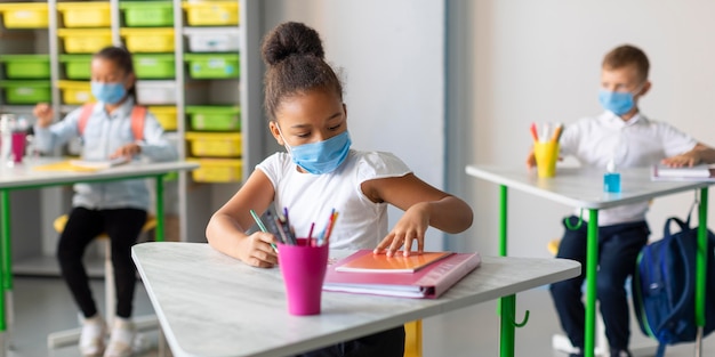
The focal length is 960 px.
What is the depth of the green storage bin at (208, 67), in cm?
450.8
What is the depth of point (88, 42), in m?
4.590
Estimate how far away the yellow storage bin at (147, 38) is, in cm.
454.7
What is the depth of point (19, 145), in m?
3.527
